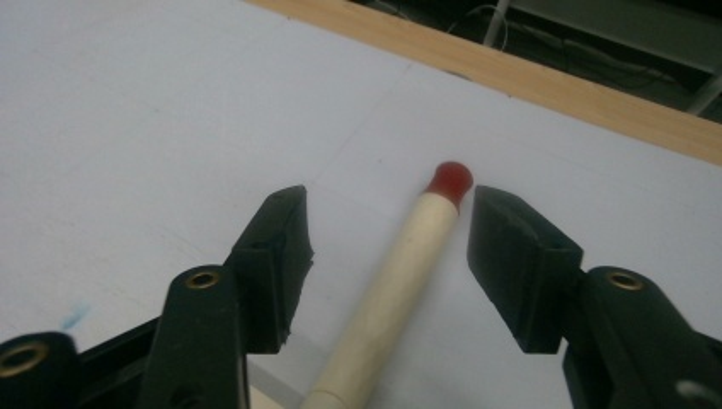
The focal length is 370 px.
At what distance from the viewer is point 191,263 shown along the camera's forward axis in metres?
0.18

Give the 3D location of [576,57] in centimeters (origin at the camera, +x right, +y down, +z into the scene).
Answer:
(97.2, -66.1, 165.3)

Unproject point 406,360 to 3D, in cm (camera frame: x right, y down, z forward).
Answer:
(2.0, 6.7, 15.9)

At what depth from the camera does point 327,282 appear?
177 millimetres

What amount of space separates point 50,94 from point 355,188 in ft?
0.70

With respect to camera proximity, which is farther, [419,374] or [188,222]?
[188,222]

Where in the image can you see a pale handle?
[401, 273]

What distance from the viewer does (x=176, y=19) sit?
31.1 centimetres

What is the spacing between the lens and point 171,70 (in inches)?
10.54

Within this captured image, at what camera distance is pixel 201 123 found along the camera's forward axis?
23.7 cm

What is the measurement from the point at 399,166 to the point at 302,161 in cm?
5.9

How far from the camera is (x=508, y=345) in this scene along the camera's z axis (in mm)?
165

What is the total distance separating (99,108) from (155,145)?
5.5 cm

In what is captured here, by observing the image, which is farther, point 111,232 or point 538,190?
point 538,190

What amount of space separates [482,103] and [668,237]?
0.14 meters

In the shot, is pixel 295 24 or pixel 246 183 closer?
pixel 246 183

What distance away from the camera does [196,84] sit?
26.0cm

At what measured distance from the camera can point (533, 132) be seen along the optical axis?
0.844 ft
